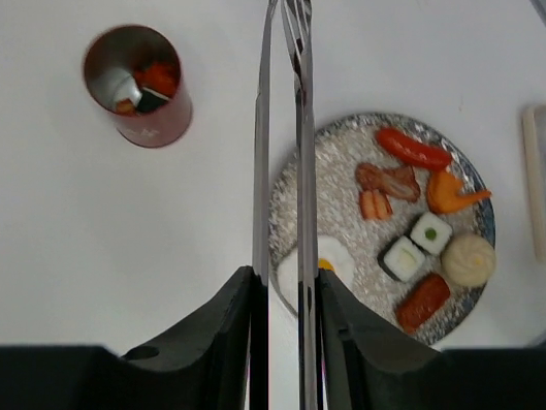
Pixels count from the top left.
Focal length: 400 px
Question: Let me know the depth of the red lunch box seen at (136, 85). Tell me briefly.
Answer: About 44.7 centimeters.

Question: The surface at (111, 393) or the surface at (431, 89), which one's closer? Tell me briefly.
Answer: Going with the surface at (111, 393).

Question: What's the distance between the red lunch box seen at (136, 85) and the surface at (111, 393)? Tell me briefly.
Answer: Straight line: 45.6 centimeters.

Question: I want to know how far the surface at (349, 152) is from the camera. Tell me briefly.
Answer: Approximately 46.5 centimeters.

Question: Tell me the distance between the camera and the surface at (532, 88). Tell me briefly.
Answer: Around 51.5 centimeters.

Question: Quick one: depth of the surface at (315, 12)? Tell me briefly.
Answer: About 49.3 centimeters.

